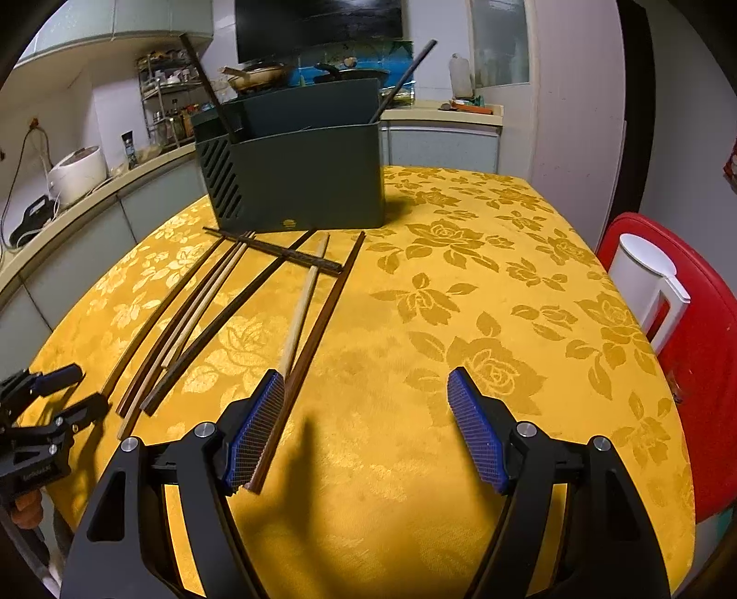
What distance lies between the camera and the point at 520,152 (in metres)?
0.63

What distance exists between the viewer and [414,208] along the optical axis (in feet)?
1.11

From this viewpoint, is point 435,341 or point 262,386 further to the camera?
point 435,341

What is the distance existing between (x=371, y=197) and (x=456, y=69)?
1253mm

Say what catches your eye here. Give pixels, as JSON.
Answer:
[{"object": "white jug", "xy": [645, 281]}]

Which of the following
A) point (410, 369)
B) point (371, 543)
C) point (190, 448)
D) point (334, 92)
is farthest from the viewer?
point (334, 92)

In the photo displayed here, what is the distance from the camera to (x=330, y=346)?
0.18 meters

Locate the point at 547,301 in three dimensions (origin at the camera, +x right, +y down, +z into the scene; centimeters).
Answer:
(14.5, -0.1, 19.3)

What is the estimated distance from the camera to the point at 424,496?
10.2 cm

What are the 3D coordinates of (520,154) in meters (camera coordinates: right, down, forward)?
(0.438, -0.421, 0.637)

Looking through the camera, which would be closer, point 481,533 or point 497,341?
point 481,533

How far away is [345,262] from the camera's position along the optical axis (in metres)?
0.25

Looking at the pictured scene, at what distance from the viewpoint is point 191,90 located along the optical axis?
1.02 meters

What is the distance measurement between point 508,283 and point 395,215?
0.532 ft

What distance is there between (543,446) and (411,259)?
0.661ft

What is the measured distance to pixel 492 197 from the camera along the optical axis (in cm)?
36.6

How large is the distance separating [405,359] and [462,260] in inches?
4.79

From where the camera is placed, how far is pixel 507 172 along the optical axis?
2.484 ft
